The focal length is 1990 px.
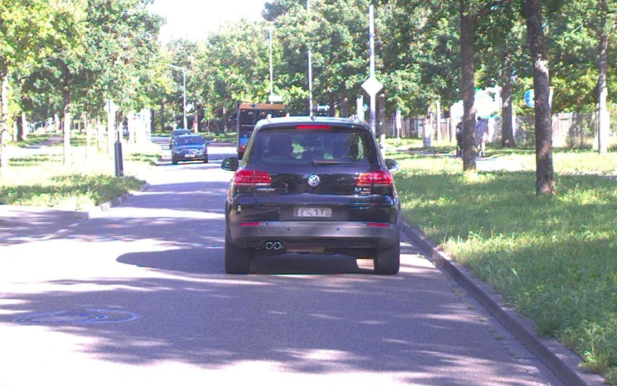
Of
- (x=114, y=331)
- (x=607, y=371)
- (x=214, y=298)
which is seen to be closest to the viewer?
(x=607, y=371)

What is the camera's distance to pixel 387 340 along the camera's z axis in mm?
14744

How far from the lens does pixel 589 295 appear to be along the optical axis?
1550 centimetres

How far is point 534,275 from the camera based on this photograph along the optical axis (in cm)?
1785

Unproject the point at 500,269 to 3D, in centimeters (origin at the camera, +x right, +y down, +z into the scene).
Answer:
(184, 73, 1911)

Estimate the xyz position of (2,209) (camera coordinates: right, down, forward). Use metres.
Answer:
(-5.68, 0.31, 37.09)

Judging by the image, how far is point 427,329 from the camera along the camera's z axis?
15.4 metres

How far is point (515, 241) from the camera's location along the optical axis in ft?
71.6

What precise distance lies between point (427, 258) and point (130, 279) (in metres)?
4.77

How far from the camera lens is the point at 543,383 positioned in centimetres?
1216

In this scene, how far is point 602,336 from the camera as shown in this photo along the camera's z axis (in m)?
12.4

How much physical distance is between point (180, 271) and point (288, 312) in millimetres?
4751

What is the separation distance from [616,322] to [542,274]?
4.65 m

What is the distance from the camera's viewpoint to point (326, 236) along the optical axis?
19.8 meters

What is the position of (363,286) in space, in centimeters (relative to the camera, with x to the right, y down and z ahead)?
(54, 91, 1955)

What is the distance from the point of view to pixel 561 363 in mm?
12928

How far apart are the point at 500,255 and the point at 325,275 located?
6.00 feet

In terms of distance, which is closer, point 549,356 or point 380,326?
point 549,356

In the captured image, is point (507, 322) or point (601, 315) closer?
point (601, 315)

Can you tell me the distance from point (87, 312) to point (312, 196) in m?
3.67

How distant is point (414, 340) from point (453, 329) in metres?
0.77

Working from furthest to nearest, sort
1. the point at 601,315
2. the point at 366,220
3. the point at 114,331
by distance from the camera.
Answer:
the point at 366,220 → the point at 114,331 → the point at 601,315
